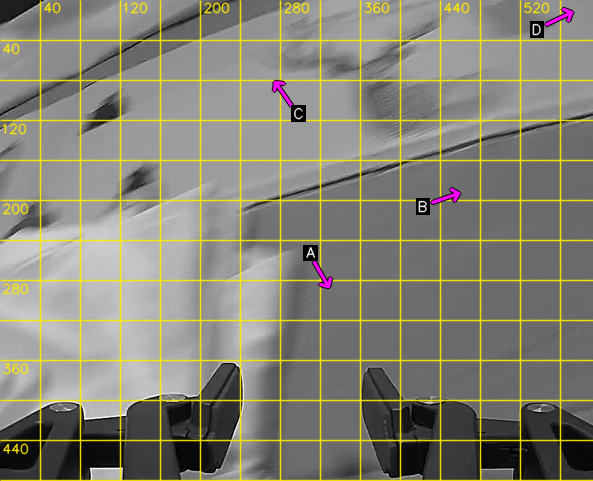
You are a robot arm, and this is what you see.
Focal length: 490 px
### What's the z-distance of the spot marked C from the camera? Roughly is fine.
0.46 m

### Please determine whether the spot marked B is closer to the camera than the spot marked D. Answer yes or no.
Yes

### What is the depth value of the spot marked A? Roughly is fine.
0.30 m

